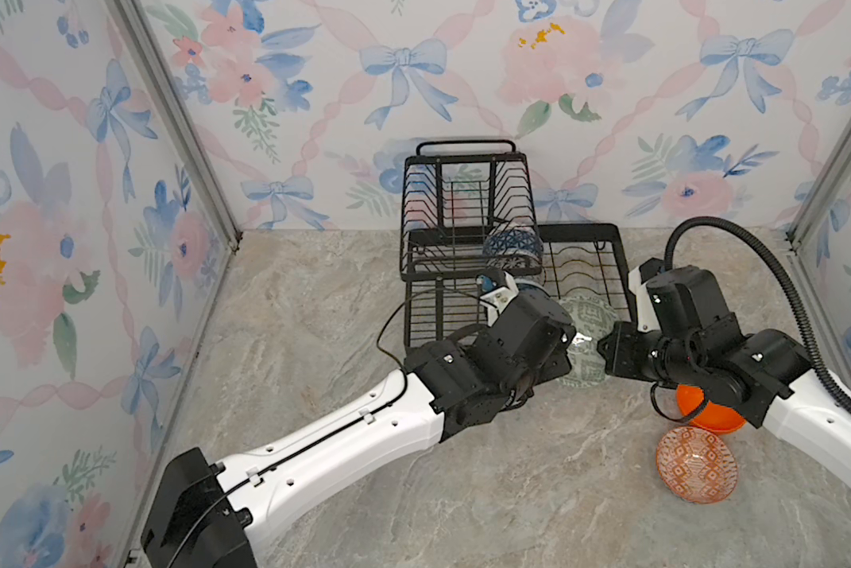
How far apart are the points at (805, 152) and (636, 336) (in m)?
0.66
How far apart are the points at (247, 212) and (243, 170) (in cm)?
11.2
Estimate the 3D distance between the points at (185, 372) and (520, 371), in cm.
76.3
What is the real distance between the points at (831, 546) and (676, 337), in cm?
49.4
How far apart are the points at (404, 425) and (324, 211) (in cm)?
82.6
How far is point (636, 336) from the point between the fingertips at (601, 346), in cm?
10.3
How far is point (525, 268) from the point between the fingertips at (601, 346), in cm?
15.3
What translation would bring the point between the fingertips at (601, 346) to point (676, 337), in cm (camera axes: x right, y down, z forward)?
3.8, -2.5, -19.0
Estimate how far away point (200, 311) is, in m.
1.17
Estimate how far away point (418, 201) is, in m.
0.94
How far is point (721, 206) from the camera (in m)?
1.21
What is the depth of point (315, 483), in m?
0.45
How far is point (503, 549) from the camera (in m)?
0.84
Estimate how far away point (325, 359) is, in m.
1.04
